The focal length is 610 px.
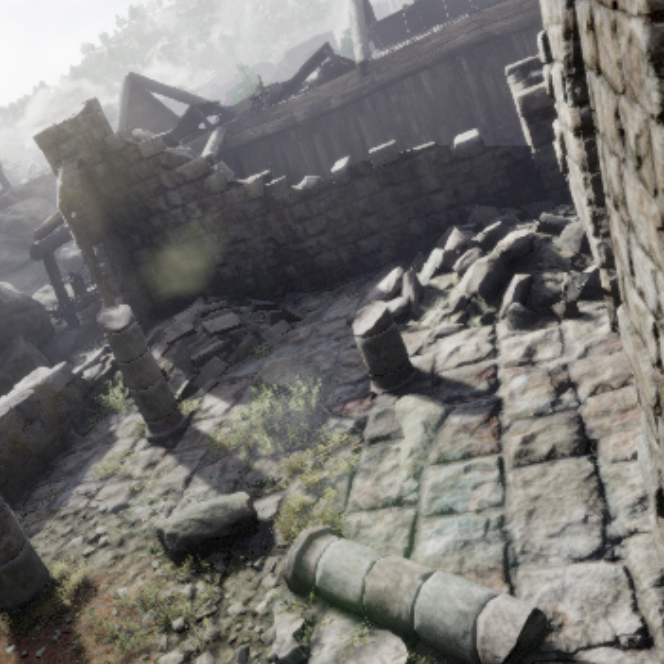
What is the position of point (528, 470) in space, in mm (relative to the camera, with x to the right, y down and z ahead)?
(1833, 1325, 6275)

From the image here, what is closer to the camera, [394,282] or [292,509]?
[292,509]

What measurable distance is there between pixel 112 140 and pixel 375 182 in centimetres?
591

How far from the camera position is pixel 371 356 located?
840 centimetres

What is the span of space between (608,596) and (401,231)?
360 inches

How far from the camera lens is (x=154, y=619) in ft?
18.8

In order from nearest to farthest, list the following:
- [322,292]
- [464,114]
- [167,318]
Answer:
[322,292]
[167,318]
[464,114]

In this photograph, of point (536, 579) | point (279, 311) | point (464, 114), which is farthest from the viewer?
point (464, 114)

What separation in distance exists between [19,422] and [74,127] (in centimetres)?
685

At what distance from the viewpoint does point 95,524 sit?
7971 mm

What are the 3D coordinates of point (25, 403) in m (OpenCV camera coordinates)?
(-5.46, 1.27, 10.03)

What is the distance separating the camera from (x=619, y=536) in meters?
5.31

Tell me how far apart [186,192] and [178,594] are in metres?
9.41

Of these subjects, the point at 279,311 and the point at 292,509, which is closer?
the point at 292,509

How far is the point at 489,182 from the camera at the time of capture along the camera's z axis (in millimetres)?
12376

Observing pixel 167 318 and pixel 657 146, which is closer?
pixel 657 146

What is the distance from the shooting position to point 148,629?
588 centimetres

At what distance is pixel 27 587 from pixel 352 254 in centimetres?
929

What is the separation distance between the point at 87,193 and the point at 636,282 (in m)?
12.1

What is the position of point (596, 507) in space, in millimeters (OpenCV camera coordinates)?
(2180, 1484, 5616)

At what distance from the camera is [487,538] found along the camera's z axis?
5.70 metres

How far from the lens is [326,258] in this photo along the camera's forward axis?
13.6 meters

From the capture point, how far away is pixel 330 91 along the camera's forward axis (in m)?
17.9
